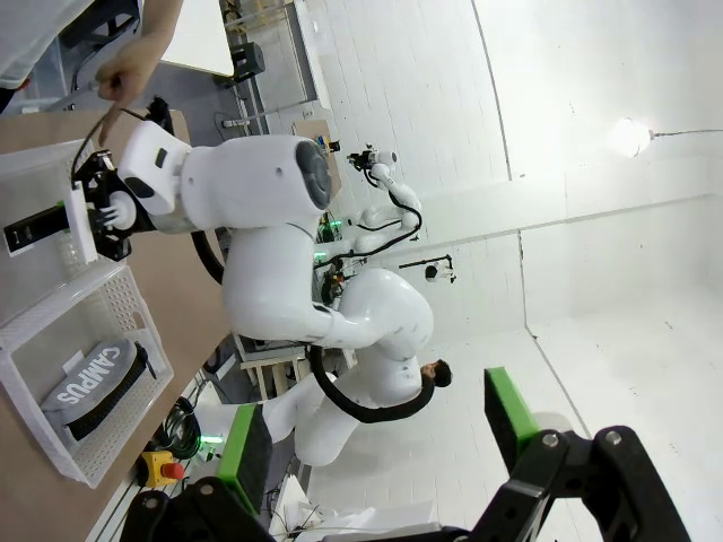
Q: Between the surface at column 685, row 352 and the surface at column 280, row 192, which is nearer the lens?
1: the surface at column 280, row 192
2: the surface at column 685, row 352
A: 1
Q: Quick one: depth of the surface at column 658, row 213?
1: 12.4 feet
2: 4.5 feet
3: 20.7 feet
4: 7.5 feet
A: 1
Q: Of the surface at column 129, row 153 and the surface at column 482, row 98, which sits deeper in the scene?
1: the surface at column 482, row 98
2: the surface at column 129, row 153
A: 1
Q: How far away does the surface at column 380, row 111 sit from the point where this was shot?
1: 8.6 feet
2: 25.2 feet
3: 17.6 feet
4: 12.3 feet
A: 4
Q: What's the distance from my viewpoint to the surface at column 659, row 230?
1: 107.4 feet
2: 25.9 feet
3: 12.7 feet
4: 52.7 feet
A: 3
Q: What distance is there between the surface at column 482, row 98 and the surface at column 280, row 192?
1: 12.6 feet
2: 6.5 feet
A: 1
